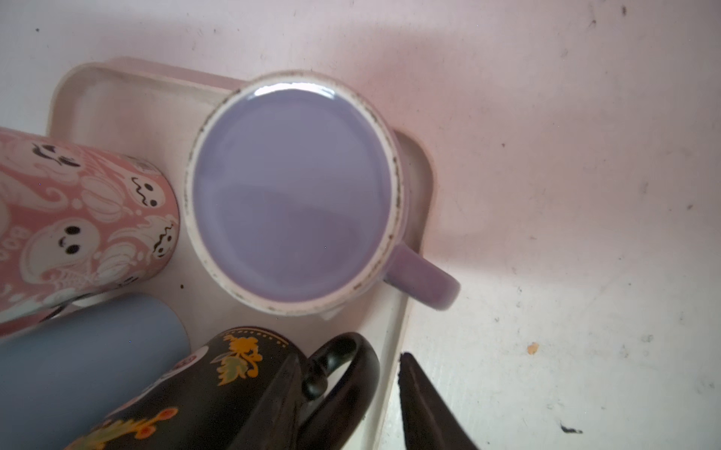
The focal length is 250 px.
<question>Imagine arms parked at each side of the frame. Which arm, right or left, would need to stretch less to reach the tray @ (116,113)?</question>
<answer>Left.</answer>
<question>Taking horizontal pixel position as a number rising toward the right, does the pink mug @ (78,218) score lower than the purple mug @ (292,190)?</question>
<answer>Yes.</answer>
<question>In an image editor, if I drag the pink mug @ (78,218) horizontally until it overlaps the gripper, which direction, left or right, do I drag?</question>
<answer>Right.</answer>
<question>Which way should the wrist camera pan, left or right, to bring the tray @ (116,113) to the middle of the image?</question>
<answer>Left.</answer>
